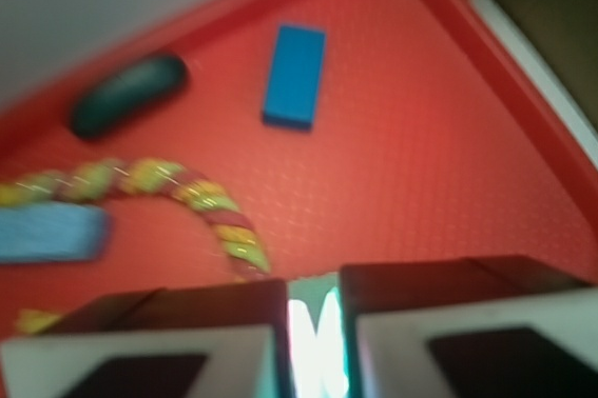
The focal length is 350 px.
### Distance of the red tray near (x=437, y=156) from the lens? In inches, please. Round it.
9 in

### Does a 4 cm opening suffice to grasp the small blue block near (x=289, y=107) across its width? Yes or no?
Yes

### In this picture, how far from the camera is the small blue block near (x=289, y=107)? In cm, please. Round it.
21 cm

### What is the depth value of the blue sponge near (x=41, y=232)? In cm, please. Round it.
17 cm

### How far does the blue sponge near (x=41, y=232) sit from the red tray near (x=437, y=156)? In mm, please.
230 mm

